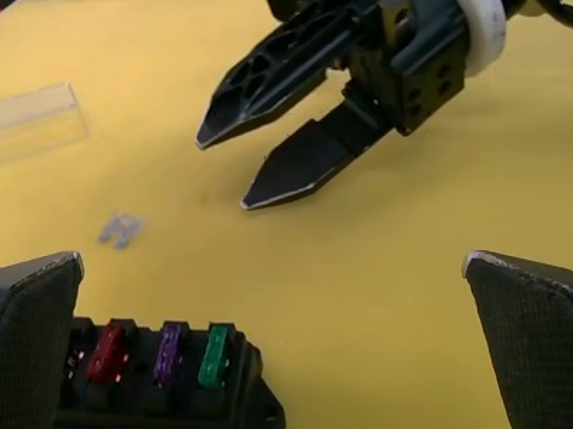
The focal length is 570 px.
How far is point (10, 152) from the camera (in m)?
0.344
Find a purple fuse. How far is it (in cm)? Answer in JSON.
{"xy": [170, 345], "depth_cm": 16.7}
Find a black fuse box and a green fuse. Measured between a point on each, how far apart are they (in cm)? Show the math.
Black fuse box: pixel (167, 412), depth ≈ 15.9 cm
Green fuse: pixel (212, 369), depth ≈ 15.8 cm
Gap in the image plane ≈ 1.8 cm
Depth gap = 15.9 - 15.8 = 0.1 cm
Total distance = √(gap in the image plane² + depth gap²) = √(1.8² + 0.1²) = 1.8 cm
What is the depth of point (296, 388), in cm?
18.6
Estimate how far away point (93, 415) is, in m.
0.164
